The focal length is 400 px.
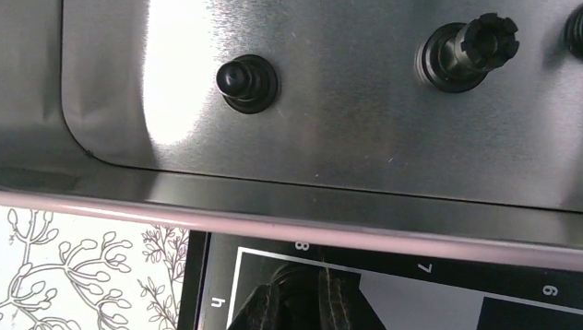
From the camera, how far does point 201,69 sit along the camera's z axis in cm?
11.4

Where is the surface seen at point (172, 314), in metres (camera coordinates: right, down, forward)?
(-0.038, 0.048, 0.127)

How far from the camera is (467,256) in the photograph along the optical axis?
0.198 ft

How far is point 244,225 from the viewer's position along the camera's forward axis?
6.4cm

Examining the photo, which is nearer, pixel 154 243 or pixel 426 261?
pixel 426 261

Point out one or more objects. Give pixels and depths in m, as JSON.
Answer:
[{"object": "pawn", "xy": [248, 82], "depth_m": 0.092}, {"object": "board", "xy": [552, 310], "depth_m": 0.098}, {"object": "rook", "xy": [468, 50], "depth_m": 0.080}]

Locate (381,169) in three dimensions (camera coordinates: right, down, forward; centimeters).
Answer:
(2.5, 0.1, 11.1)

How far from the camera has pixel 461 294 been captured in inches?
3.94

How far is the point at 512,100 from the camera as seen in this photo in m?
0.11

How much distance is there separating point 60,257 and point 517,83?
0.15 metres

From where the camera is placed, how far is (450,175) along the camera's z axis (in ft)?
0.36

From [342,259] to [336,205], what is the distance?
0.02m

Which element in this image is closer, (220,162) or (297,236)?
(297,236)

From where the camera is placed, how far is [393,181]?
0.11 m

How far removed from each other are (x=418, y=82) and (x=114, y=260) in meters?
0.11

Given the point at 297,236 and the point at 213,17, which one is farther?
the point at 213,17

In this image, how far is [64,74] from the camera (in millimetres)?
119

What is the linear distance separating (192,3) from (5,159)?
0.06 meters
